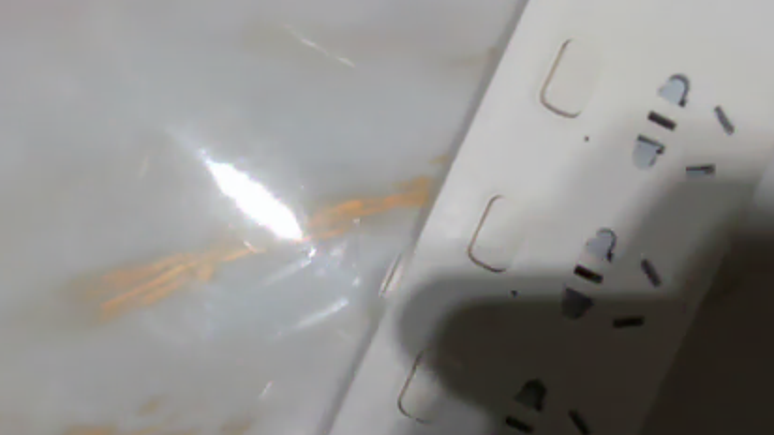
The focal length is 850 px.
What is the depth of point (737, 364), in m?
0.247
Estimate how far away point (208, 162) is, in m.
0.232
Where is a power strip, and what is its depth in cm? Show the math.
Position in the image: (546, 289)
Endpoints: (442, 190), (695, 309)
Apparent size = sqrt((695 - 442)^2 + (309 - 190)^2) = 280 px
Physical size ≈ 7.1 cm
Depth = focal length * physical size / apparent size = 850 * 7.1 / 280 = 21.6 cm
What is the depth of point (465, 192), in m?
0.211
